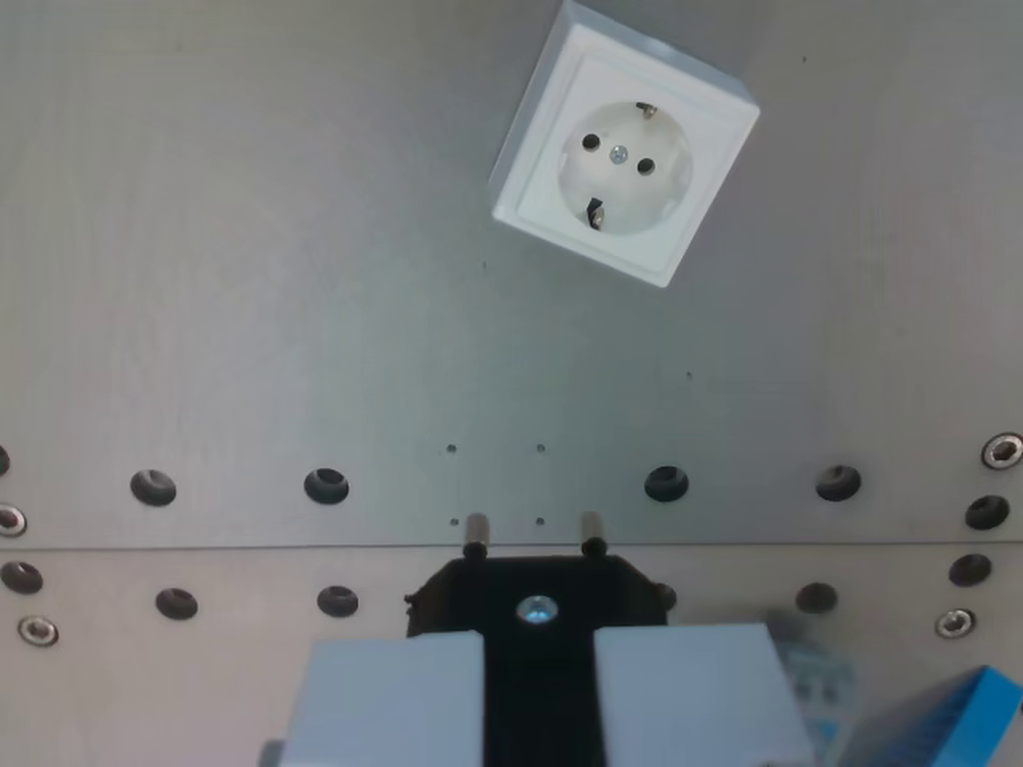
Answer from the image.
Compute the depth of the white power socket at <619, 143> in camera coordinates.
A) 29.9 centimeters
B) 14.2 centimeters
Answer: A
